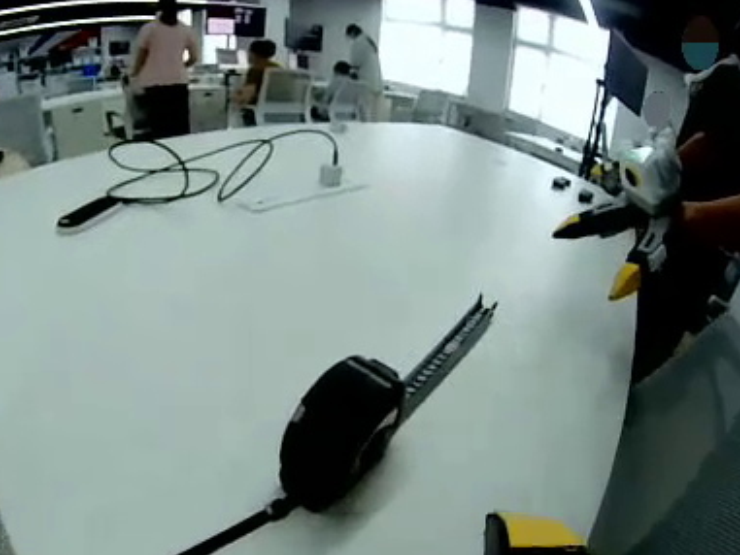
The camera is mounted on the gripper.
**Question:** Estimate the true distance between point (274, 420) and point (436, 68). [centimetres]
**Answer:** 584.6 centimetres

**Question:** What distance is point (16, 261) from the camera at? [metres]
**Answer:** 0.385 metres

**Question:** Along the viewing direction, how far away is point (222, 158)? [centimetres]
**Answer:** 86.2 centimetres

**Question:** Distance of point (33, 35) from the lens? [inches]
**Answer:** 155.1 inches

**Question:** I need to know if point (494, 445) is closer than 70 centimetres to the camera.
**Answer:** yes

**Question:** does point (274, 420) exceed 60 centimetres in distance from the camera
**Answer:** no

